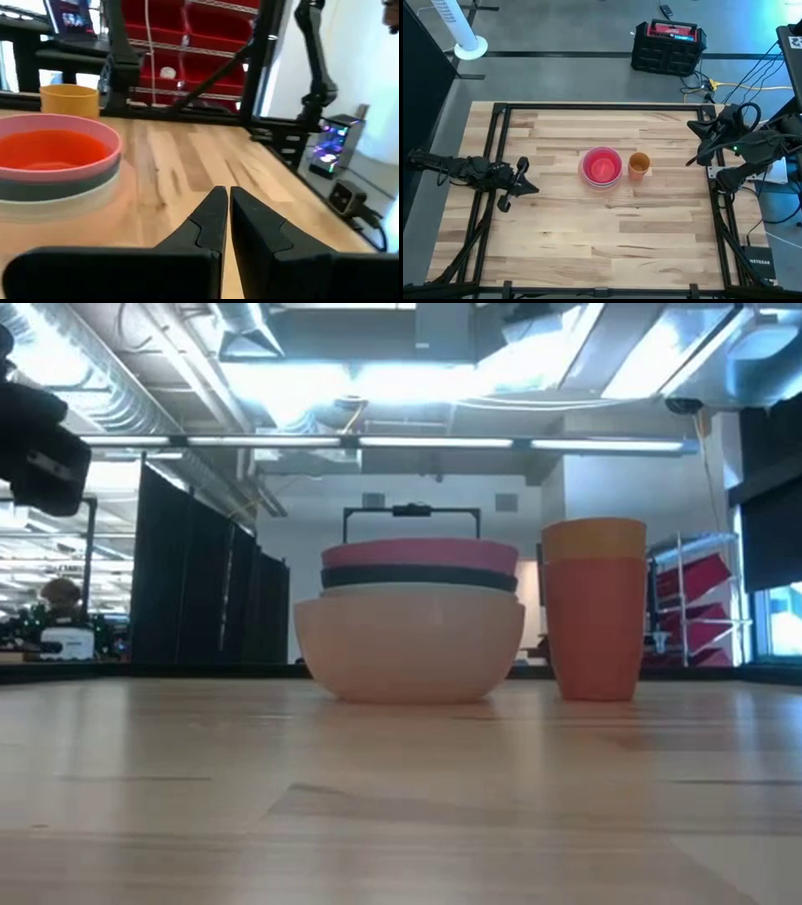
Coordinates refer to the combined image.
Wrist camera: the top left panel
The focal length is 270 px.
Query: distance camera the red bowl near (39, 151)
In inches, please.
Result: 13.1in
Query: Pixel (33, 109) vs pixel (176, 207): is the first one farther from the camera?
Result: yep
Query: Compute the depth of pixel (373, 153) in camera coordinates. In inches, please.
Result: 130.5in
